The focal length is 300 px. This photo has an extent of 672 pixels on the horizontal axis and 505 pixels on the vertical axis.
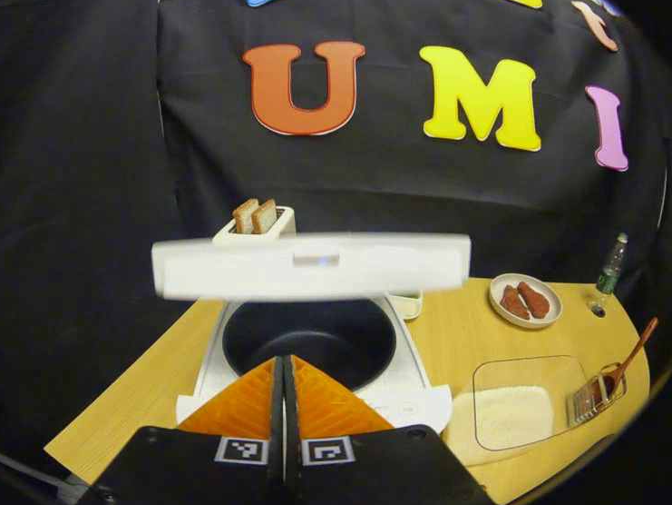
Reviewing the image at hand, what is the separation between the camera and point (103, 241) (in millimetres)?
571

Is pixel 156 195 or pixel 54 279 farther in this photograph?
pixel 156 195

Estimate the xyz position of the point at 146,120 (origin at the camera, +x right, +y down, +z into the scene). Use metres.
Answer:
(-0.498, -0.404, 0.577)

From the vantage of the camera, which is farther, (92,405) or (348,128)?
(348,128)

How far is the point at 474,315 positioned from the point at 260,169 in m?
0.64

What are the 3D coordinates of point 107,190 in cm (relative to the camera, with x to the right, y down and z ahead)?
(-56.9, -17.3, 54.4)

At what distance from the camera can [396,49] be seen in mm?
531

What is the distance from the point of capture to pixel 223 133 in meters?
0.66

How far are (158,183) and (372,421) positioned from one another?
0.83 meters

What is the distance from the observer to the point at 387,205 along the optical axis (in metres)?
0.72

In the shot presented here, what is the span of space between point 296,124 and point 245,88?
18.0cm

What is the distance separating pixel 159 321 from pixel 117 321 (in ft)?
0.50

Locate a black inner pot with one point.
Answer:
(308,341)

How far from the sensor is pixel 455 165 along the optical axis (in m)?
0.65

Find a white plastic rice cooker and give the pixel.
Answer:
[313,268]

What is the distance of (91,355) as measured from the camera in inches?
22.51

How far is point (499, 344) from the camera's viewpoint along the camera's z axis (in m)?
0.45

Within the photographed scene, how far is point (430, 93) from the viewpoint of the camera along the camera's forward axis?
0.57m

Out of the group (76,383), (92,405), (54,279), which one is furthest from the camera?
(76,383)
